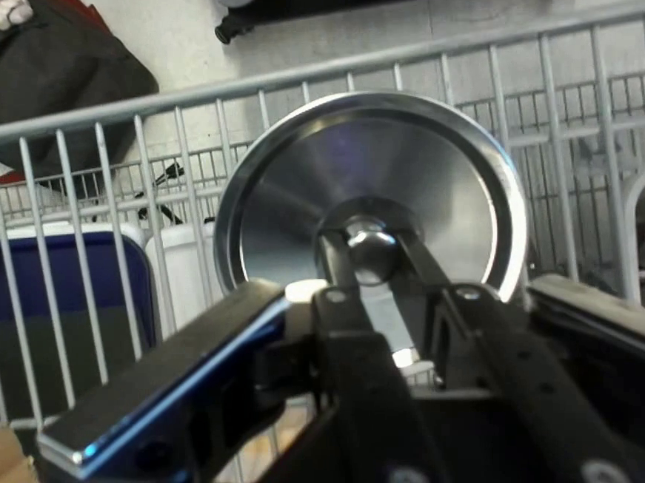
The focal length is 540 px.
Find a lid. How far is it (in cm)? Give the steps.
Position in the image: (380, 158)
Edges: (226, 187), (523, 199)
Span in pixels = sqrt((523 - 226)**2 + (199 - 187)**2) = 297 px
Actual span ~ 10.9 cm
Depth = focal length * actual span / span in pixels = 540 * 10.9 / 297 = 19.8 cm
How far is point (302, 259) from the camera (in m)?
0.210
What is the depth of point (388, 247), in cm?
16.8
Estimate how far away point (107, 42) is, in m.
0.931
